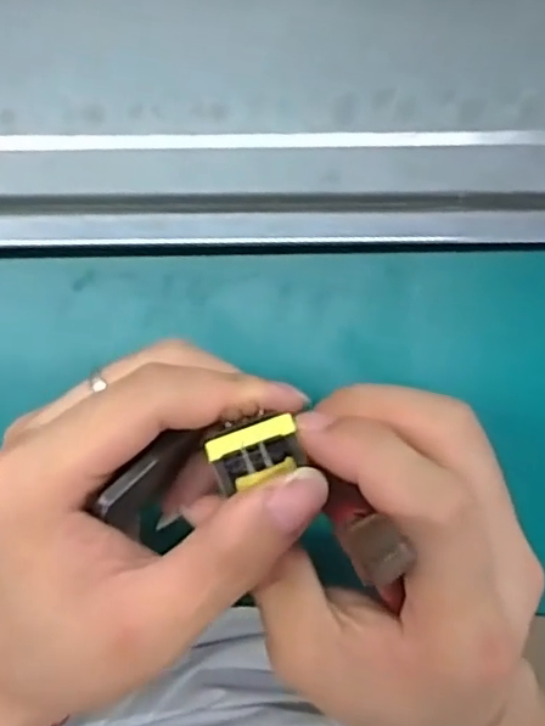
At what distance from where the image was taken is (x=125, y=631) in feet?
0.62

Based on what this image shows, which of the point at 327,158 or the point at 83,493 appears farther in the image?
the point at 327,158

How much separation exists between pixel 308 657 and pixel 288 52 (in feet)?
0.74

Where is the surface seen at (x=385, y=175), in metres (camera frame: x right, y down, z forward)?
(0.044, -0.074, 0.292)

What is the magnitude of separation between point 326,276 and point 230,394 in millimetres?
109

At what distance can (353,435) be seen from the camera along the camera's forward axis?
190mm

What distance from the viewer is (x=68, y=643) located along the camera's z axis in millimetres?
189

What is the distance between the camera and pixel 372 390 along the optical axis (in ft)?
0.67

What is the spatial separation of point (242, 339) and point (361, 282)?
2.10 inches

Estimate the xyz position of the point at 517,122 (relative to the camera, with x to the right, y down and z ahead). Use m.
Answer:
(0.098, -0.097, 0.303)

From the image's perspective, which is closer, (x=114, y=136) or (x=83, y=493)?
(x=83, y=493)

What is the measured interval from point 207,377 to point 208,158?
0.12 m

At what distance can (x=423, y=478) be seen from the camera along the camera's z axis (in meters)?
0.18

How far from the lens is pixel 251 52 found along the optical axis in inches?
11.50

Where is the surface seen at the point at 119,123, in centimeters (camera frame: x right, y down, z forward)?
(-6.0, -9.4, 28.3)

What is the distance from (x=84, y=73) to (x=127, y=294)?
8.8cm

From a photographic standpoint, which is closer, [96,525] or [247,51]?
[96,525]

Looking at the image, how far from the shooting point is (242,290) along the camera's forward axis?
0.961ft

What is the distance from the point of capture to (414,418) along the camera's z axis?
7.93 inches

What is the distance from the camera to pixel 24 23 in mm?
282

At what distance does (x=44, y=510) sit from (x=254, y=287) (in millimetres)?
137
